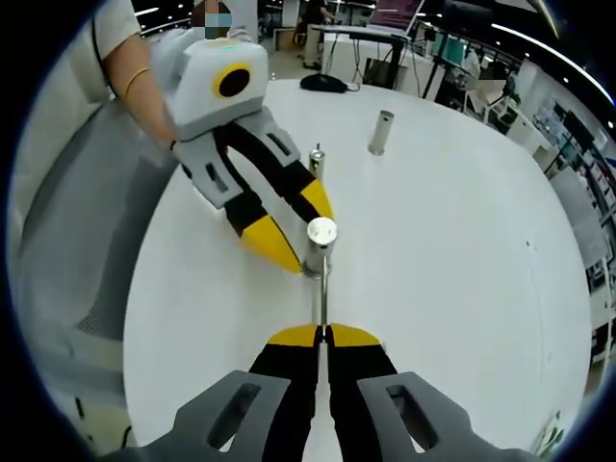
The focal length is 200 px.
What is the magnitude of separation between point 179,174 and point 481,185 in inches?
19.30

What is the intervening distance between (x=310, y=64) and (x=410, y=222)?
3837 mm

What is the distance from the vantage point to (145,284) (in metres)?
0.154

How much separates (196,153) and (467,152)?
464 millimetres

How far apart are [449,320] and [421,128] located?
0.359 meters

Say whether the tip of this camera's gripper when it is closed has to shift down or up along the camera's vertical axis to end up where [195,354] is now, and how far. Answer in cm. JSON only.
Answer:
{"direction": "down", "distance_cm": 4.2}

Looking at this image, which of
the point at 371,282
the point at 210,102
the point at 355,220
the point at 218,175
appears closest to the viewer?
the point at 210,102

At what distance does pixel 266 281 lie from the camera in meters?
0.172

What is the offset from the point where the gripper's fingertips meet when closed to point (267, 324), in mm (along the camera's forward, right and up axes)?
(28, -46, -12)

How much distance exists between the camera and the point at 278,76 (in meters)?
2.341

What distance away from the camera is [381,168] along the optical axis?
25.5 centimetres

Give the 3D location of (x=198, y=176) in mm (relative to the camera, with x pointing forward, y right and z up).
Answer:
(114, -79, 39)

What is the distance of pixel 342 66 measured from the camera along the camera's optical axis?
4.726ft

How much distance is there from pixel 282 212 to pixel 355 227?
77 mm

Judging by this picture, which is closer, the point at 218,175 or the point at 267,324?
the point at 218,175

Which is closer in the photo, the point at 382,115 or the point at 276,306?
the point at 276,306

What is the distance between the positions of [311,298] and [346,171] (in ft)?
0.525

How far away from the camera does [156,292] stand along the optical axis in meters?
0.152

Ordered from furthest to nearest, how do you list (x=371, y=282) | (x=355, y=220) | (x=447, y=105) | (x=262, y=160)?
(x=447, y=105) > (x=355, y=220) > (x=371, y=282) > (x=262, y=160)

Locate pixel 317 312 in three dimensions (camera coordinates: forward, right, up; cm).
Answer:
(16.2, -0.1, -6.4)

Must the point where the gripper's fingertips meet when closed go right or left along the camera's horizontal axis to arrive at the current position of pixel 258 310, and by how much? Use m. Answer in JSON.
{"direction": "left", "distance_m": 0.054}

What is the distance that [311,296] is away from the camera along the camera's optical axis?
16.8 centimetres

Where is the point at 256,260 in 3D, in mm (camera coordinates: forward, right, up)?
(180, -57, -23)

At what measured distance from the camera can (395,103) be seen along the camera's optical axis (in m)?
0.390

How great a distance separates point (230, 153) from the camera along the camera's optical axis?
253mm

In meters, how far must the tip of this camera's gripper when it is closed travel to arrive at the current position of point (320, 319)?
0.034

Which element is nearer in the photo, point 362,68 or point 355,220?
point 355,220
